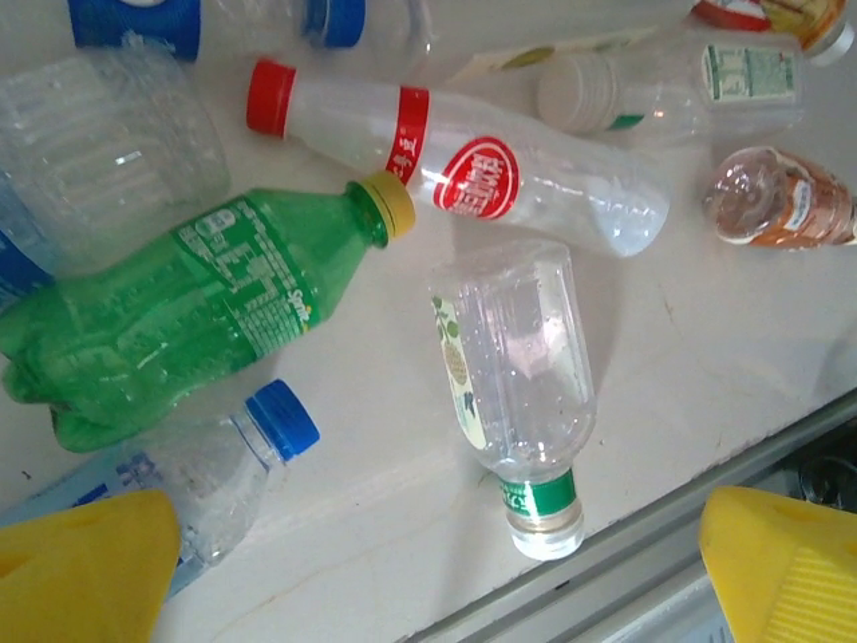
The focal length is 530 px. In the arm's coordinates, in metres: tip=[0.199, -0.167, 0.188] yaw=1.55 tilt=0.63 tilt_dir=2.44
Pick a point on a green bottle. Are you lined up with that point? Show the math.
Green bottle: at (109, 347)
Going straight down, the gripper lands at: (302, 417)
Offset right in the image ≈ -0.067 m
Offset up in the image ≈ 0.030 m
Image right, in the arm's axes = (cos(yaw), sin(yaw)) = (cos(1.55), sin(1.55)) = (0.021, 1.000)
Image up, in the arm's axes = (-sin(yaw), cos(yaw)) = (-1.000, 0.021)
Move = offset right · image right + offset up · image up = -0.067 · (0.021, 1.000) + 0.030 · (-1.000, 0.021) = (-0.031, -0.066) m
Goal = tip + move = (0.199, -0.167) + (-0.031, -0.066) = (0.168, -0.233) m
Distance to move = √((-0.031)² + (-0.066)²) = 0.073 m
Lined up (within 0.02 m)? 0.073 ≥ 0.02, so no
